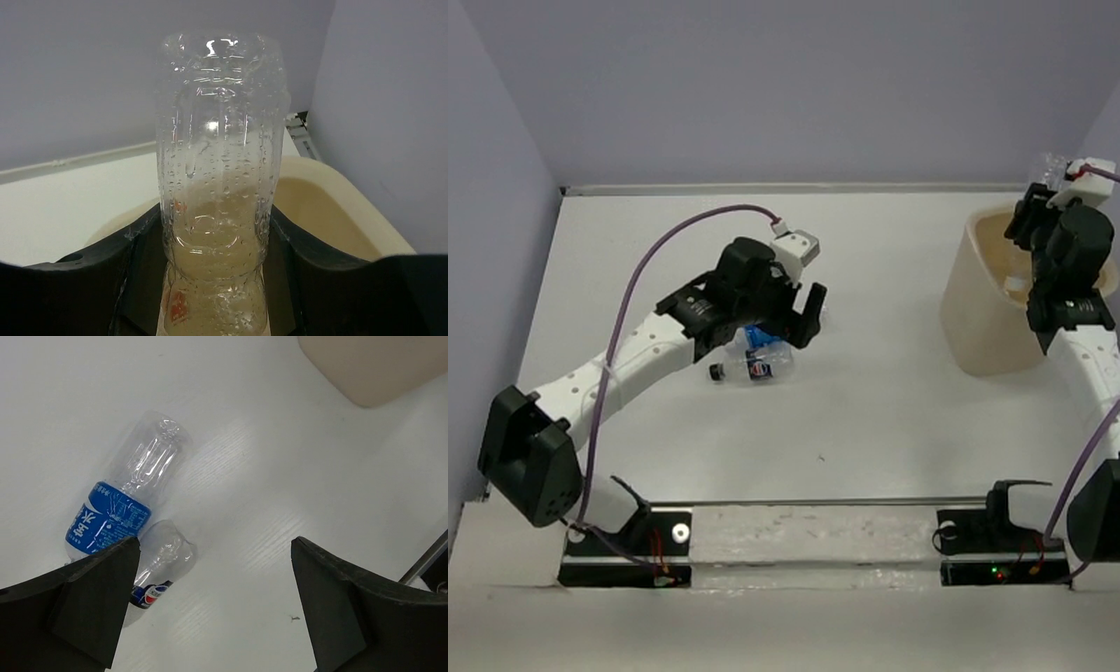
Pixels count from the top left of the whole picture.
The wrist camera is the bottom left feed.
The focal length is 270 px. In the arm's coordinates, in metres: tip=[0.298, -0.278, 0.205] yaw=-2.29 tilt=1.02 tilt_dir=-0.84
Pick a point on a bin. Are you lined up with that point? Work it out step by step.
Bin: at (371, 364)
Going straight down, the gripper lands at: (191, 539)
Gap right in the picture ~ 0.213 m
Gap up in the picture ~ 0.211 m
Picture right, in the arm's axes = (cos(yaw), sin(yaw)) = (cos(-2.29), sin(-2.29)) = (-0.659, -0.752)
Picture up, in the arm's axes = (-sin(yaw), cos(yaw)) = (0.752, -0.659)
Move = gap right * picture right + gap up * picture up = 0.213 * (-0.659, -0.752) + 0.211 * (0.752, -0.659) = (0.018, -0.299) m
Target = tip + move = (0.298, -0.278) + (0.018, -0.299) = (0.316, -0.577) m
Length of the move = sqrt(0.018**2 + (-0.299)**2) = 0.300 m
Lined up (within 0.02 m)? 0.300 >= 0.02, so no
